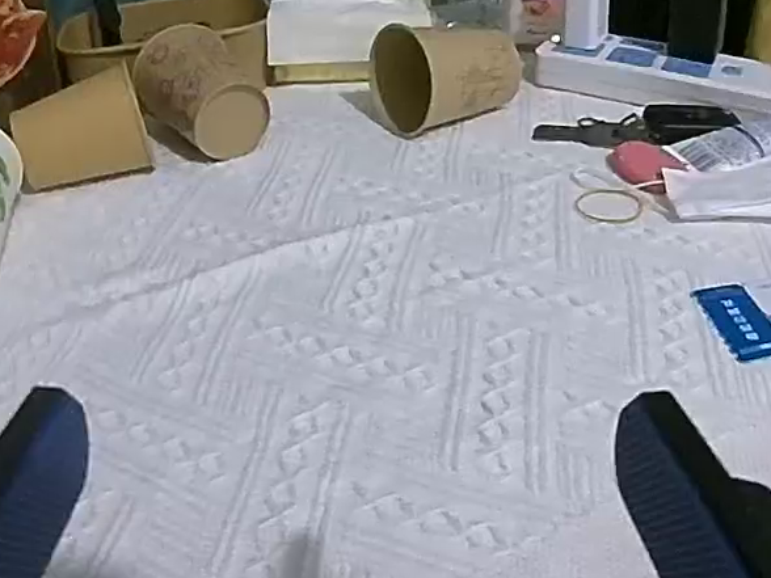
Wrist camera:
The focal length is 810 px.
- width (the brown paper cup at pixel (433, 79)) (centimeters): 6.1
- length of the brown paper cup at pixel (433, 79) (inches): 4.1
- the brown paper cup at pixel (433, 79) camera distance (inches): 19.6
